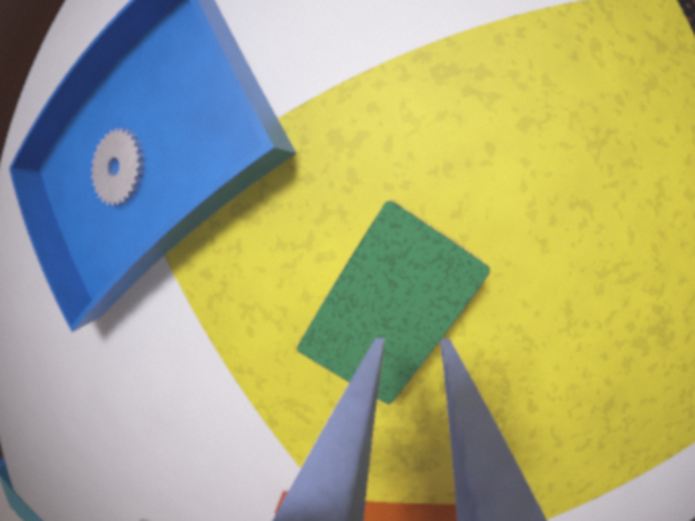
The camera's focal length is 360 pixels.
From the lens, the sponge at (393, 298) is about 0.18 metres away.
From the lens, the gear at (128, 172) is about 0.22 metres away.
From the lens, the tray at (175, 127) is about 0.21 metres away.
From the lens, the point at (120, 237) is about 0.24 metres away.
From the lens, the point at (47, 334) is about 0.29 metres away.
